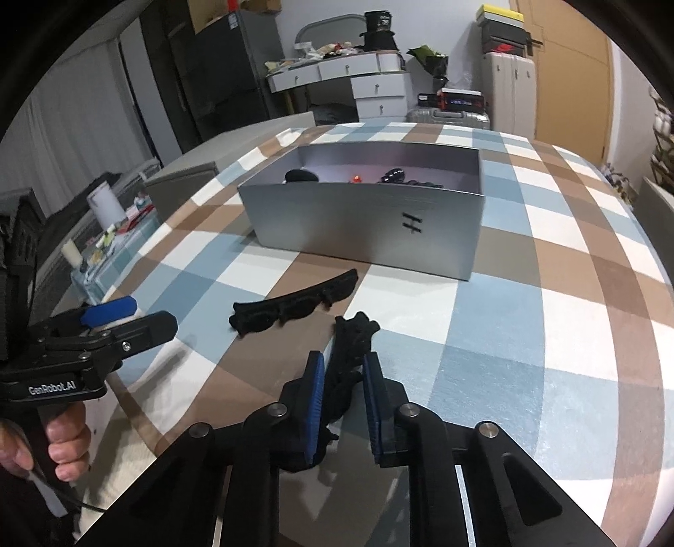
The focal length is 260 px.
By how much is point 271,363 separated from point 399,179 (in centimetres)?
15.7

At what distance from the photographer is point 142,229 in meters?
0.63

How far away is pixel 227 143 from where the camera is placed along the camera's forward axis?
0.50 m

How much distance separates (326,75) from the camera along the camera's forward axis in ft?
4.07

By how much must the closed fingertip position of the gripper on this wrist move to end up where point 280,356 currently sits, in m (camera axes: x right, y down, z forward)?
(-0.039, 0.002, 0.019)

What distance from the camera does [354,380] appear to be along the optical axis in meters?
0.12

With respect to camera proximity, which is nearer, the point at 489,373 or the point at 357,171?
the point at 489,373

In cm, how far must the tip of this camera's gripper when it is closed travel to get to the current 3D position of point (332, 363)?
0.7

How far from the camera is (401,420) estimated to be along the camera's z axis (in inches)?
2.89

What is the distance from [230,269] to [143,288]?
130mm

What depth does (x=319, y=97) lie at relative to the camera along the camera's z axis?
1.72 m

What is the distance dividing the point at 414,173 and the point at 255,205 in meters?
0.14

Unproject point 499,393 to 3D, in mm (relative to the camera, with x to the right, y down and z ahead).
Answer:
(79, 52, 109)

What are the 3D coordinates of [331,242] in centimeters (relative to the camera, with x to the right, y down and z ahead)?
(-0.9, -3.7, 18.9)

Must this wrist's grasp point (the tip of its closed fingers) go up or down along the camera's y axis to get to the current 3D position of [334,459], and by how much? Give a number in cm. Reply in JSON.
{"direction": "down", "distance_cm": 4.2}

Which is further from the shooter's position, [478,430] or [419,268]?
[419,268]

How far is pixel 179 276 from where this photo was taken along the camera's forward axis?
0.23m

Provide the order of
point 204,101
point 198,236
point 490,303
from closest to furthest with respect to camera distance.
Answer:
point 490,303 → point 198,236 → point 204,101

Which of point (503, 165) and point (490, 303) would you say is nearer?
point (490, 303)

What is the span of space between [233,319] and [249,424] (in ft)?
0.36

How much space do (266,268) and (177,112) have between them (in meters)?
2.84

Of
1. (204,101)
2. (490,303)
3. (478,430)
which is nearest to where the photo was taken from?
(478,430)

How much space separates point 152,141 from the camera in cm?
199.7

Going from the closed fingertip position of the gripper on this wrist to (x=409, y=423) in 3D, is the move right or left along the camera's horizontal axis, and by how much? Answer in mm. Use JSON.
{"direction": "right", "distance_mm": 19}

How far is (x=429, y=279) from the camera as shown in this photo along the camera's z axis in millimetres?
169

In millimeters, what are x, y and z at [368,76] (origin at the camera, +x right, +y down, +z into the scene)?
(152, -1343, 1196)

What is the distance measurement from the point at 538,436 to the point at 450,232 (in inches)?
4.90
